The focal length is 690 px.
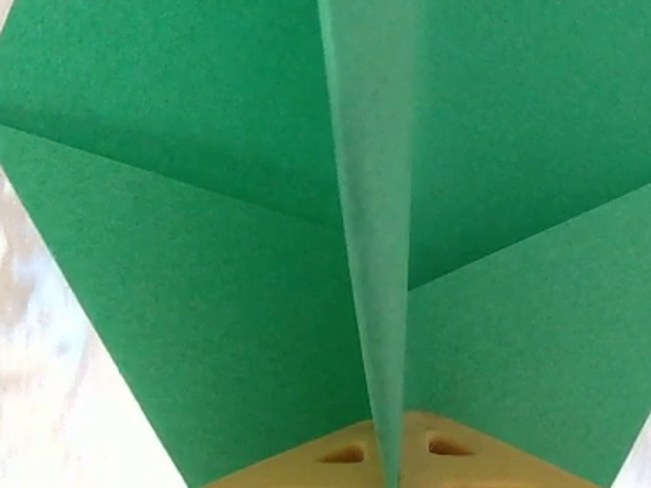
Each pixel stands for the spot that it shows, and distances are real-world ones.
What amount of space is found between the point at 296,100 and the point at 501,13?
0.026 m

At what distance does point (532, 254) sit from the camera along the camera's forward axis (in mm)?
82

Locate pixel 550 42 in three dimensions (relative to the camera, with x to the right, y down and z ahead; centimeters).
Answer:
(2.6, -2.4, 7.8)

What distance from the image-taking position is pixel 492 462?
0.077 m

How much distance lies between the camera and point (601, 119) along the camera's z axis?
0.259ft

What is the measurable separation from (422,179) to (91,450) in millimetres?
95

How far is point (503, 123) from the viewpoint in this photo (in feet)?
0.260

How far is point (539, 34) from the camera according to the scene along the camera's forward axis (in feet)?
0.254

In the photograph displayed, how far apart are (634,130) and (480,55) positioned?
0.021 m

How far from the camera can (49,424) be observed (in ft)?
0.466

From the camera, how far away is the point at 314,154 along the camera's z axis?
0.081 metres

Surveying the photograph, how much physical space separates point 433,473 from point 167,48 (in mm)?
57

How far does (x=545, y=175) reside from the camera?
0.080m

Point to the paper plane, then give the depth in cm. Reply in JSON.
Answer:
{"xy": [574, 118], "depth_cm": 7.9}

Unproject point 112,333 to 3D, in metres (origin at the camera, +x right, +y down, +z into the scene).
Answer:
(-0.027, 0.011, 0.091)
